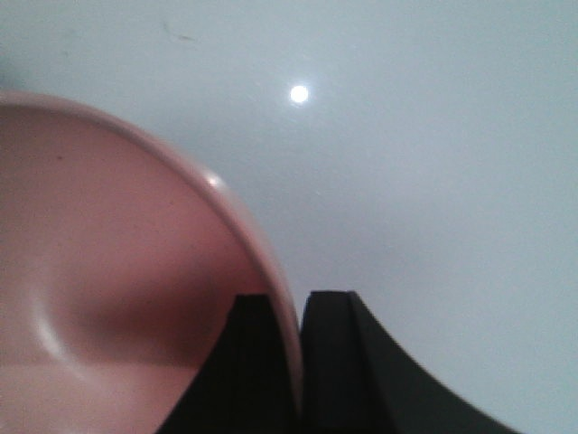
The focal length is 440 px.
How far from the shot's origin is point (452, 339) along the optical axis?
25.4 centimetres

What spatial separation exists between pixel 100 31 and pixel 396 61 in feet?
0.73

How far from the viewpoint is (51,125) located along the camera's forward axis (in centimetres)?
12.3

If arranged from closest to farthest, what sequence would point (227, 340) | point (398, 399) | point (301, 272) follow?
point (398, 399)
point (227, 340)
point (301, 272)

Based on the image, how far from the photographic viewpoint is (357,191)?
0.934 feet

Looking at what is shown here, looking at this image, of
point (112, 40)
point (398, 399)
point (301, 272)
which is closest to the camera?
point (398, 399)

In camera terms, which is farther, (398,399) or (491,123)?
(491,123)

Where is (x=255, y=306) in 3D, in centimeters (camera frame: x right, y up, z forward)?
(-0.7, -2.3, 10.5)

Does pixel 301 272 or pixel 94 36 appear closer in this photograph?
pixel 301 272

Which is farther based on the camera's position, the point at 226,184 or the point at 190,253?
the point at 226,184

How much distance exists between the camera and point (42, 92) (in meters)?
0.33

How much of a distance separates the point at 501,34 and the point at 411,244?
161 mm

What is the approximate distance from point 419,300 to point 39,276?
0.649 ft

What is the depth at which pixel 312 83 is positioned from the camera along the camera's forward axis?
1.020 feet

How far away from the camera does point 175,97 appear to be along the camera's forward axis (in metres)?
0.32

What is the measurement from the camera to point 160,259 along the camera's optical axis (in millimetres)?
147

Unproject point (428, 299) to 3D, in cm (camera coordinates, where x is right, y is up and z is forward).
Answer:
(8.3, -5.4, 26.1)

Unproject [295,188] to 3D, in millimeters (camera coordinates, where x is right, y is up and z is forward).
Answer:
(6, 12, 290)

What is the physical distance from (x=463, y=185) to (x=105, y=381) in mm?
226

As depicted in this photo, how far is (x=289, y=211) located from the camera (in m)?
0.29

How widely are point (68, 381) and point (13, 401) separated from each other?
1.6 cm

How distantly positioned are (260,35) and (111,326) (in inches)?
9.59

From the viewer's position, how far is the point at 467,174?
11.05 inches
